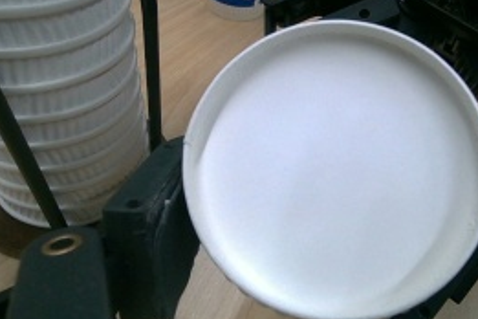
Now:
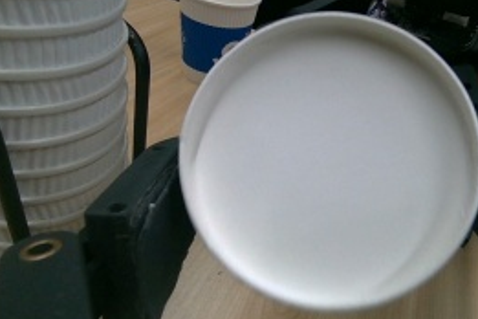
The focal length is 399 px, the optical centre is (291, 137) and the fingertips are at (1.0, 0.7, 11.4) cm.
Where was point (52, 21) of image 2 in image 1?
out of view
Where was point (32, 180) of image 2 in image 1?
[38, 125]
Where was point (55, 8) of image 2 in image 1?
out of view
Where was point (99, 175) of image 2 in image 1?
[110, 119]
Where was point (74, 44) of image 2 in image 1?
out of view
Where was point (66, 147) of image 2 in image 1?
[69, 91]
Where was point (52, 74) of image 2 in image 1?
[40, 10]
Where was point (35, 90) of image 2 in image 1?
[25, 29]
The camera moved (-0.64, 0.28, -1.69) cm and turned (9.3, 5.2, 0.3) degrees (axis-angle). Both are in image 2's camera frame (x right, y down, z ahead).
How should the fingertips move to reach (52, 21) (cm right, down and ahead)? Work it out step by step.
Same point in image 1: out of view, so can't triangulate
Depth ≈ 12.8 cm
Right of the camera ≈ -7.8 cm
Down from the camera ≈ -3.8 cm
Offset = (right, down, depth) − fingertips = (-7.8, -3.8, 12.8) − (1.0, 0.7, 11.4) = (-8.8, -4.5, 1.4) cm
Would the fingertips close on that exact spot? no
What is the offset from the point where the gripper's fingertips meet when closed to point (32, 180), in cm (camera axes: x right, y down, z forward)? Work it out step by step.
Same point in image 1: (38, 125)
Lens distortion: small
Without the rotation = (38, 125) rotated by (-9.3, -5.2, -0.3) degrees = (-19, 193)
Shift in x = -19 − 32 = -51 px
Pixels from centre = -19 − 291 = -310 px
Depth = (focal length × move right − pixels from centre × move ahead) ÷ shift = (399 × (-0.64) − (-310) × (-1.69)) ÷ (-51) = (-255.36 − 523.9) ÷ (-51) = -779.26 ÷ (-51) = 15.3 cm
Right of the camera ≈ -10.1 cm
Down from the camera ≈ 1.7 cm
Offset = (right, down, depth) − fingertips = (-10.1, 1.7, 15.3) − (1.0, 0.7, 11.4) = (-11.1, 1.0, 3.9) cm
Would the fingertips close on that exact spot? no
